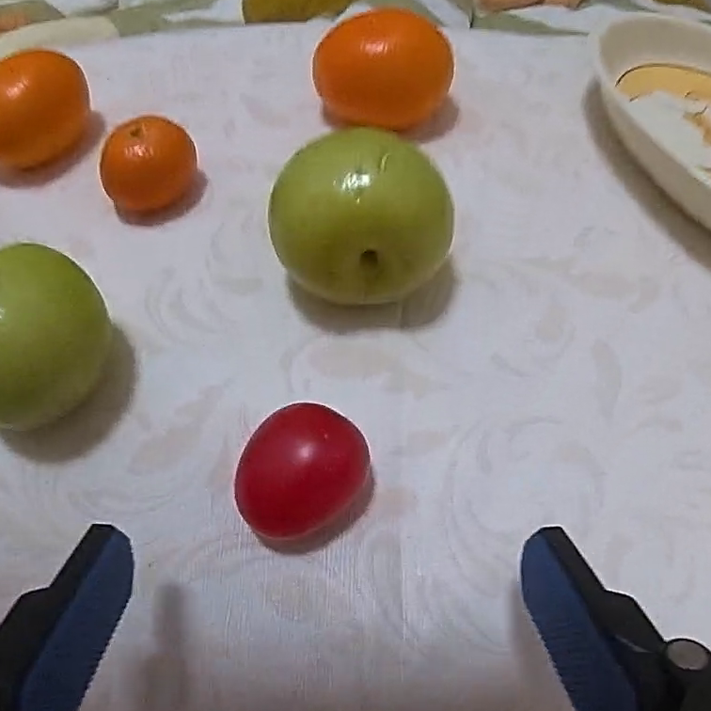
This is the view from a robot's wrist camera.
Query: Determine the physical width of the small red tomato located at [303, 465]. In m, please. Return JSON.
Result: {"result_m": 0.035}
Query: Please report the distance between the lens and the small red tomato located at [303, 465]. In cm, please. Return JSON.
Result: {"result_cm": 13.3}
